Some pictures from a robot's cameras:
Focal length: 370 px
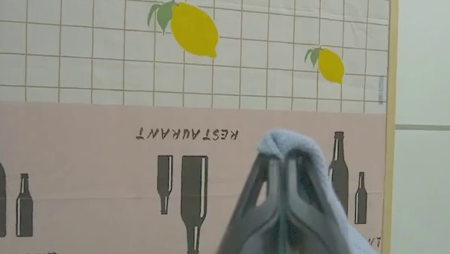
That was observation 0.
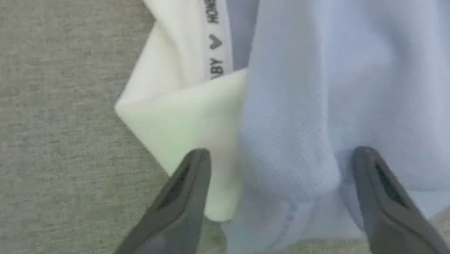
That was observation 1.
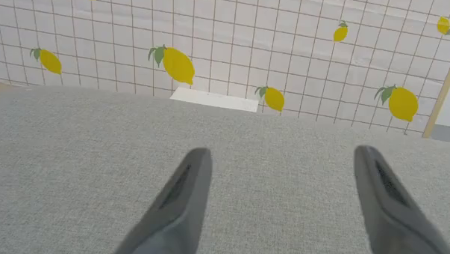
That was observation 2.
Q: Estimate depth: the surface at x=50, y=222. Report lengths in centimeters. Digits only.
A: 27.8
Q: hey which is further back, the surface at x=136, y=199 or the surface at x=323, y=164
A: surface at x=323, y=164
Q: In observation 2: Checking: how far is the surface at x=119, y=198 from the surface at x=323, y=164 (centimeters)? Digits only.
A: 19.2
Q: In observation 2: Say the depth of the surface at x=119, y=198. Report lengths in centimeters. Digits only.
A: 30.3
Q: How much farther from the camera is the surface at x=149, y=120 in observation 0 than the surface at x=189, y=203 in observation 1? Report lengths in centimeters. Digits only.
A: 57.0
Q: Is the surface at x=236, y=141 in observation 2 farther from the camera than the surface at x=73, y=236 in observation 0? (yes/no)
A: No.
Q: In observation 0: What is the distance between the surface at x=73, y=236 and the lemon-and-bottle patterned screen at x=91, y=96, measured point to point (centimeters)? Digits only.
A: 24.3
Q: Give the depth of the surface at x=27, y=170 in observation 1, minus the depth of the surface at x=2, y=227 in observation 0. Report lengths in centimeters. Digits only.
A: -51.5
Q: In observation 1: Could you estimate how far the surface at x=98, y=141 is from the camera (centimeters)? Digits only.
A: 13.9
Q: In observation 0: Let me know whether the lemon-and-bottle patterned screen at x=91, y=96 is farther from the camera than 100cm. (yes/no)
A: No.
